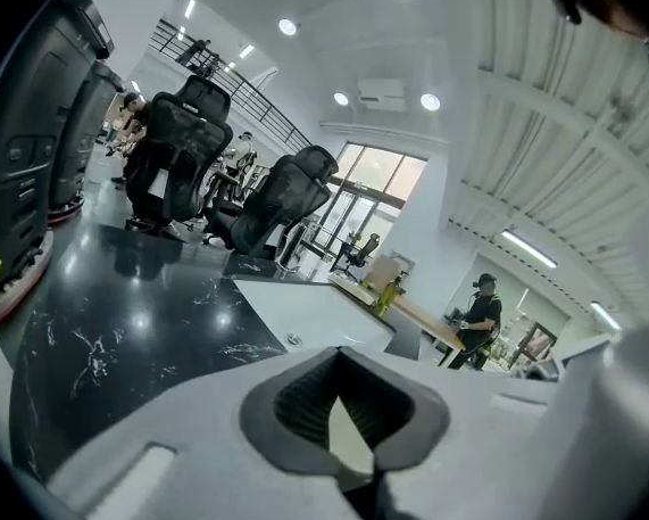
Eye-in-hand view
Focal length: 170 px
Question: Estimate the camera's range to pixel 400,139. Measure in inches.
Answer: 180 inches

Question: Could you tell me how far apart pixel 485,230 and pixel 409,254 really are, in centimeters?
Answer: 200 centimeters

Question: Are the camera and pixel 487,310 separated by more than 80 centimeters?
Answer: yes

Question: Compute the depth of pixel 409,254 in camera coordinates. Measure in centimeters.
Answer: 429 centimeters

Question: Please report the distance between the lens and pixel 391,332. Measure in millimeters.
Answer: 508 millimeters

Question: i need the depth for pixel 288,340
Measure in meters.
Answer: 0.24 meters

